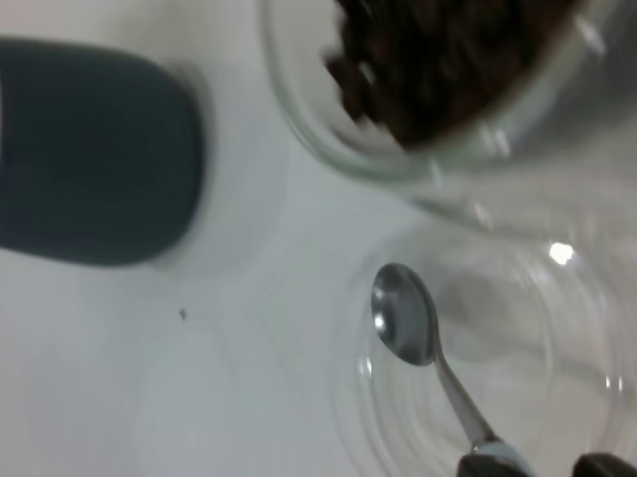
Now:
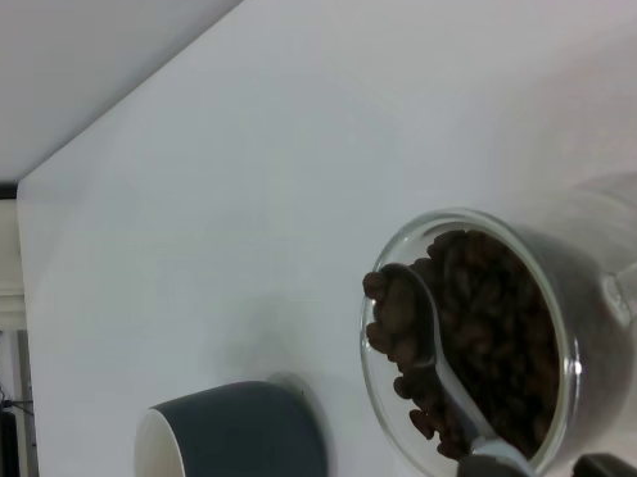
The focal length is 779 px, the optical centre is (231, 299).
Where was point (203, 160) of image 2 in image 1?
out of view
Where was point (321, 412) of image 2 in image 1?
[213, 118]
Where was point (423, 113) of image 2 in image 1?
out of view
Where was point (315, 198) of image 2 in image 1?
out of view
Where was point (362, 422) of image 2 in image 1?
[260, 135]
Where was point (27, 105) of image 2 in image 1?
out of view
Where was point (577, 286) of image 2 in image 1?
out of view
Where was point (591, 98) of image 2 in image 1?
out of view
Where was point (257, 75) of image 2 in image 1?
out of view
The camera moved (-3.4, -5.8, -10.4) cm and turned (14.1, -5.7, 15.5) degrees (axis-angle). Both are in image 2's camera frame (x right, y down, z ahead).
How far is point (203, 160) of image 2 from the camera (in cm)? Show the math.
Match in image 1: out of view, so can't triangulate
Depth by eye ≈ 54.1 cm
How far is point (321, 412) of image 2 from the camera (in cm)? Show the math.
Match in image 1: (213, 118)
Lens distortion: small
Without the rotation = (213, 118) rotated by (-14.1, 5.7, -15.5) degrees = (268, 311)
Disparity in y = 311 − 412 = -101 px
Pixels from centre = 311 − 299 = 12 px
Depth = (focal length × move down − pixels from centre × move ahead) ÷ disparity = (779 × (-5.8) − 12 × (-10.4)) ÷ (-101) = (-4518.2 − (-124.8)) ÷ (-101) = -4393.4 ÷ (-101) = 43.5 cm
